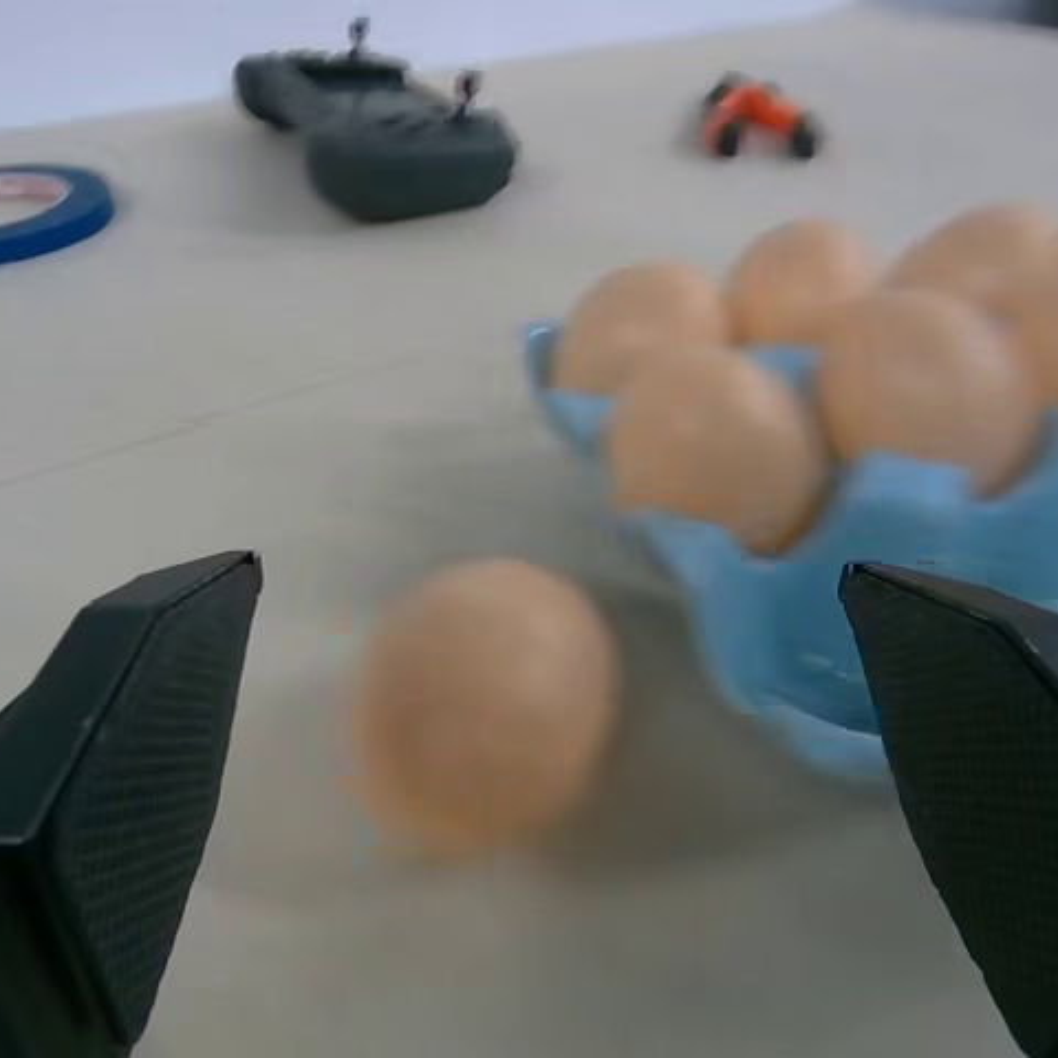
To fit around the egg at (922, 380), the fingers should spread 4.2cm.
Measured from the camera, the egg at (922, 380) is 15.2cm away.
